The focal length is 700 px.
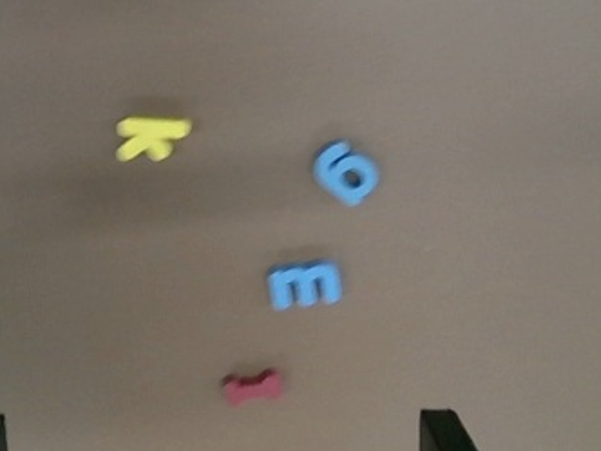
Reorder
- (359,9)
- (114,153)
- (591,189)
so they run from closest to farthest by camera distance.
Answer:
(359,9), (114,153), (591,189)

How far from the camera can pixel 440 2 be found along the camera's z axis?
0.331 metres

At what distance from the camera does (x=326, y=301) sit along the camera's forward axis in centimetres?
39.1

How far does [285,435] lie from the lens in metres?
0.437

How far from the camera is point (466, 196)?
1.231 feet

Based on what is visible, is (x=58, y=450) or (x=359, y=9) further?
(x=58, y=450)

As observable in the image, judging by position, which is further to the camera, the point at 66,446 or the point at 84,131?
the point at 66,446

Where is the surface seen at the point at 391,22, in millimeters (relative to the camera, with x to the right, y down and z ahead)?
(44, -98, 334)

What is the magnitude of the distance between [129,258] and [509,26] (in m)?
0.229

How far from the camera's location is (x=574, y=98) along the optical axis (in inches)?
13.99

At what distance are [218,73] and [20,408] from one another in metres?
0.238

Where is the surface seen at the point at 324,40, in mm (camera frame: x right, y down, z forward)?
(12, -90, 336)

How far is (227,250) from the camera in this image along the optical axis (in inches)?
15.02

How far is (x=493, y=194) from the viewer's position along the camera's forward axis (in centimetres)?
37.5

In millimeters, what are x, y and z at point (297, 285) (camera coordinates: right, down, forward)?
(-2, 32, 386)

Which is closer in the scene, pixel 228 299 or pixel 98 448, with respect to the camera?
pixel 228 299

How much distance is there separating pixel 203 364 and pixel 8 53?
204 mm

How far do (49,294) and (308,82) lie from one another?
7.31 inches

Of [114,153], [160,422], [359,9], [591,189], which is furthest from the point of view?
[160,422]

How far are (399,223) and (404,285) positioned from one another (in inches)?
1.49

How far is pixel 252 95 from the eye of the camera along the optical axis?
0.345 meters

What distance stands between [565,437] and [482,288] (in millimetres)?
123

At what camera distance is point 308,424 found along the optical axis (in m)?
0.434
